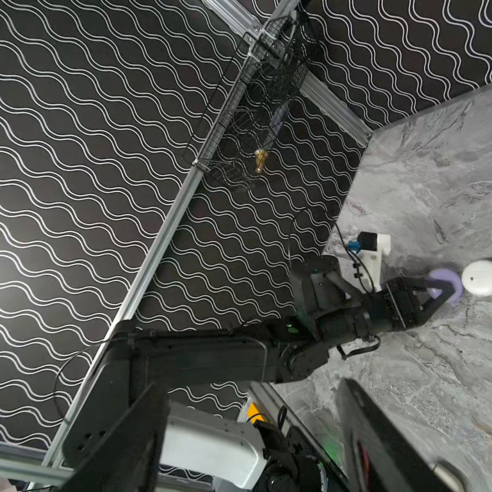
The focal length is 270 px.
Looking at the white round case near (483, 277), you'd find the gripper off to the left in this shot.
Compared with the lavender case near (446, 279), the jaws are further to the left in the image.
